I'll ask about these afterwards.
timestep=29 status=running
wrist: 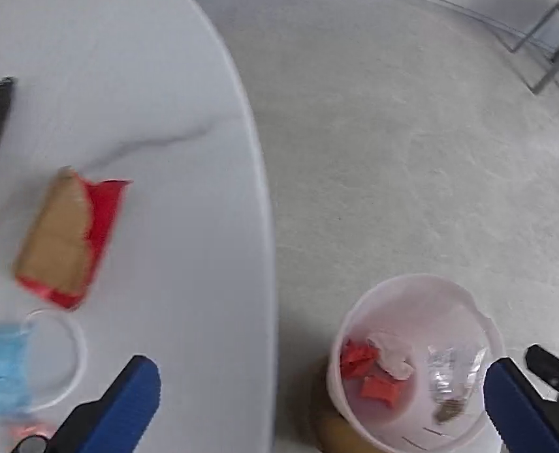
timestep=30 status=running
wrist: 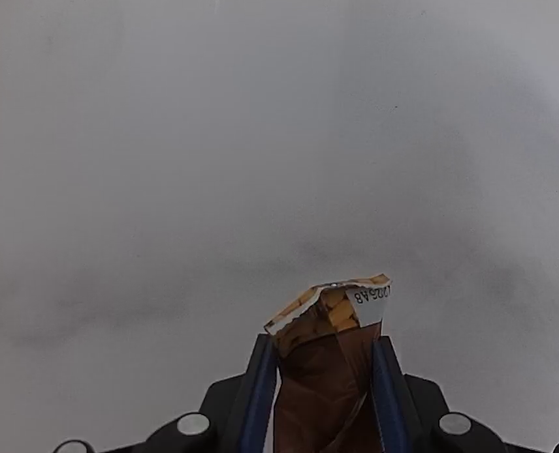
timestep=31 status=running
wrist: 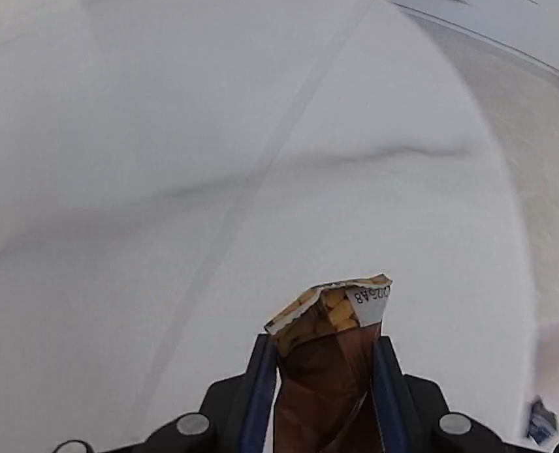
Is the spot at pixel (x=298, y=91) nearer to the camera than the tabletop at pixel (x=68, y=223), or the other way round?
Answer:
tabletop at pixel (x=68, y=223)
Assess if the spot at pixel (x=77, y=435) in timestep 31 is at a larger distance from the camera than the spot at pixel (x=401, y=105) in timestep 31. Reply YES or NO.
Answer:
NO
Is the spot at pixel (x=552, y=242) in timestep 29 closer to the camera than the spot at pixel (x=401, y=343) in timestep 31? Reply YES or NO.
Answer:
NO
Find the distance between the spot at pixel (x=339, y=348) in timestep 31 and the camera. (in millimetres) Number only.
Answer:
108
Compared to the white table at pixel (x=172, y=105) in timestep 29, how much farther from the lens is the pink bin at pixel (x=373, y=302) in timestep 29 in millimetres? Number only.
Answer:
217
